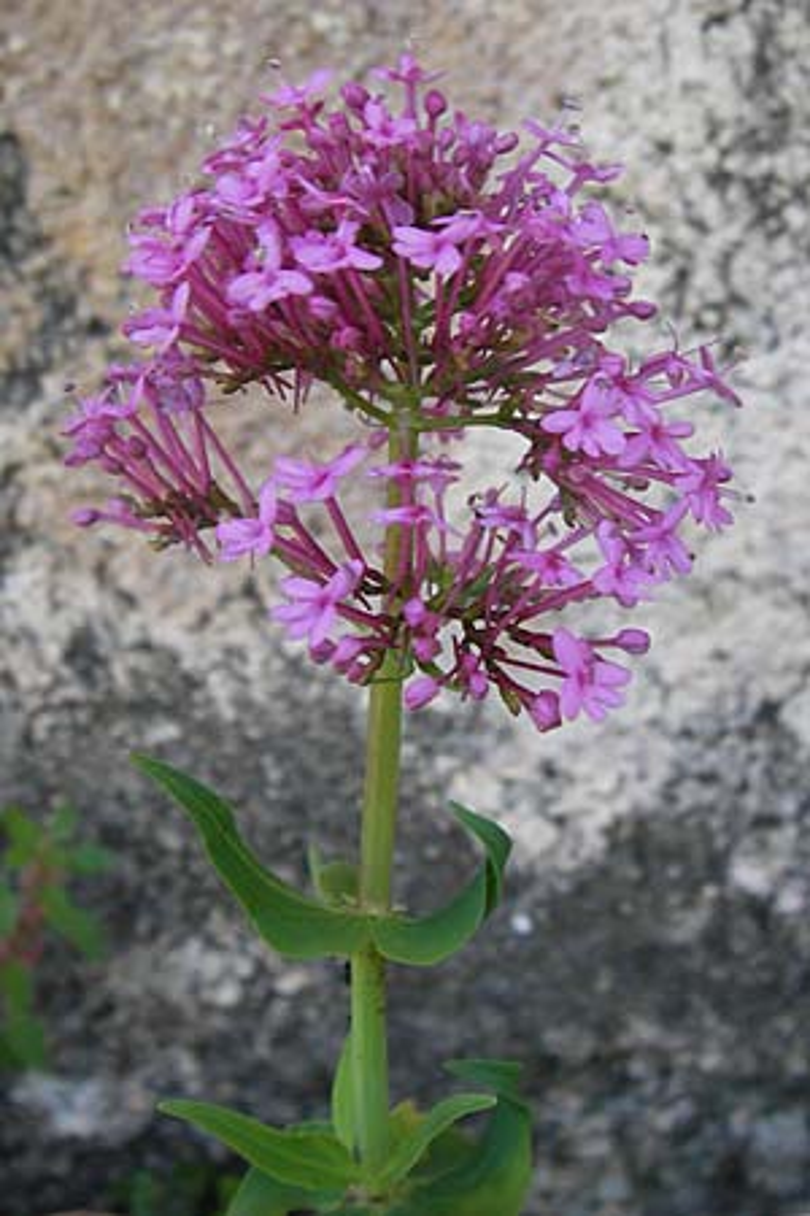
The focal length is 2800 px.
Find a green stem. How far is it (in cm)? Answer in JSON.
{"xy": [379, 874], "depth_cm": 33.3}
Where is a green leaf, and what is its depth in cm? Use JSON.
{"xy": [257, 882], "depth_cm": 32.3}
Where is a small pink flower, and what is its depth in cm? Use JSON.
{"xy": [587, 676], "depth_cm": 29.6}
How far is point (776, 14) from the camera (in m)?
0.435
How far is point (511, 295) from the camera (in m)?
0.298
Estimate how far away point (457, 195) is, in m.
0.303
